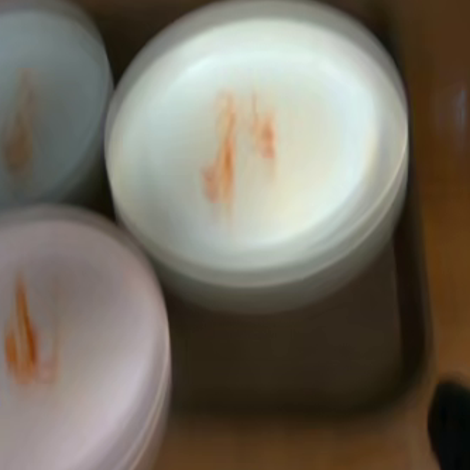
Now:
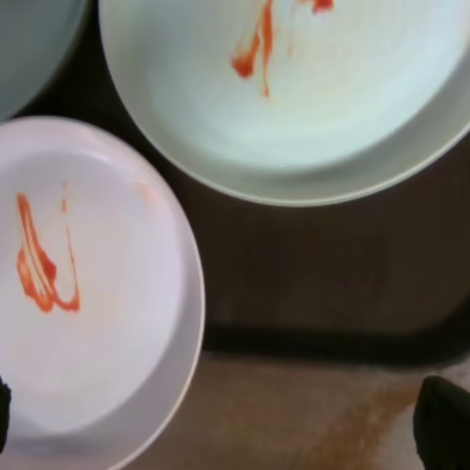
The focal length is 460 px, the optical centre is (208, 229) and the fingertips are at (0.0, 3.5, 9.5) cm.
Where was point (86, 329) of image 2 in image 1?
[57, 402]
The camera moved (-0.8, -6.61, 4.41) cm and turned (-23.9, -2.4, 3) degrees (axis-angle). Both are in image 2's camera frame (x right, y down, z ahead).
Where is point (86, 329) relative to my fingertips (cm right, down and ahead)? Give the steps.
Match in image 1: (57, 402)
Lens distortion: small
Without the rotation = (57, 402) rotated by (23.9, 2.4, -3) degrees = (91, 208)
Disparity in y = 208 - 329 = -121 px
Pixels from centre = 208 - 229 = -21 px
Depth = (focal length × move down - pixels from centre × move ahead) / disparity = (460 × (-6.61) - (-21) × 4.41) / (-121) = (-3040.6 - (-92.61)) / (-121) = -2947.99 / (-121) = 24.4 cm
Right of the camera = (x - centre x) × depth / focal length = (86 - 208) × 24.4 / 460 = -6.5 cm
Down from the camera = (y - centre y) × depth / focal length = (329 - 229) × 24.4 / 460 = 5.3 cm
Offset = (right, down, depth) - fingertips = (-6.5, 5.3, 24.4) - (0.0, 3.5, 9.5) = (-6.5, 1.8, 14.9) cm
Is that point where the fingertips would close? no
